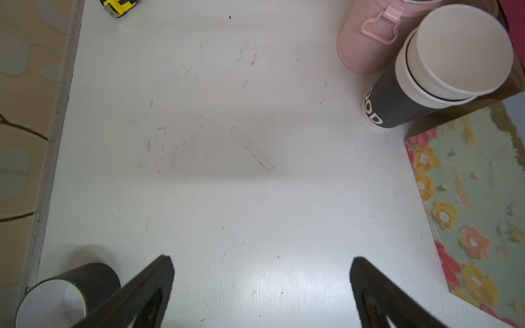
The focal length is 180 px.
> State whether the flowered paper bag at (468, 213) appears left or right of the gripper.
right
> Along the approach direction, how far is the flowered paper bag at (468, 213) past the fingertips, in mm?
about 102 mm
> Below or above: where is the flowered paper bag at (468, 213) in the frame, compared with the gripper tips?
above
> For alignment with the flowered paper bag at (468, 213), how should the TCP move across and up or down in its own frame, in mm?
right 240 mm, down 55 mm
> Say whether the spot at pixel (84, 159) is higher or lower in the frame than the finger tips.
higher
